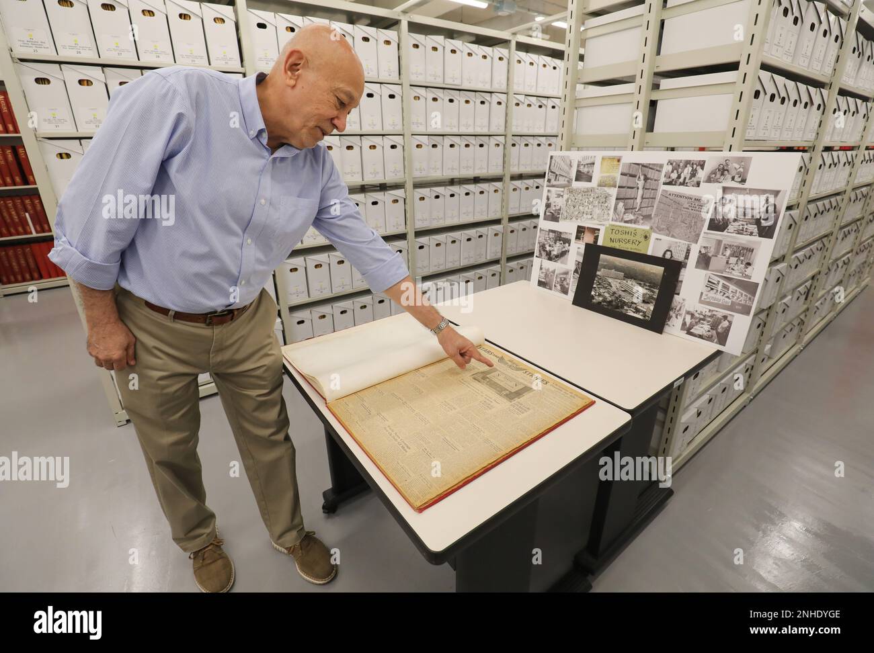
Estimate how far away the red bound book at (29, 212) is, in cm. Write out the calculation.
Edges: (29, 195), (36, 234)
Physical size ~ 39.1 cm
Size in pixels = sqrt((36 - 29)**2 + (234 - 195)**2) = 40 px
Focal length ~ 430 px
Distance from the camera = focal length * physical size / size in pixels = 430 * 39.1 / 40 = 420.3 cm
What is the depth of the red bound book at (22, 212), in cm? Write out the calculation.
Edges: (21, 196), (25, 234)
Physical size ~ 37.4 cm
Size in pixels = sqrt((25 - 21)**2 + (234 - 196)**2) = 38 px
Distance from the camera = focal length * physical size / size in pixels = 430 * 37.4 / 38 = 423.2 cm
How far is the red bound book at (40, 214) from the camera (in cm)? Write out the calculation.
Edges: (31, 195), (45, 232)
Physical size ~ 40.3 cm
Size in pixels = sqrt((45 - 31)**2 + (232 - 195)**2) = 40 px
Distance from the camera = focal length * physical size / size in pixels = 430 * 40.3 / 40 = 433.2 cm
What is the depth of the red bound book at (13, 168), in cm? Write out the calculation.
Edges: (2, 145), (12, 186)
Physical size ~ 39.3 cm
Size in pixels = sqrt((12 - 2)**2 + (186 - 145)**2) = 42 px
Distance from the camera = focal length * physical size / size in pixels = 430 * 39.3 / 42 = 402.4 cm
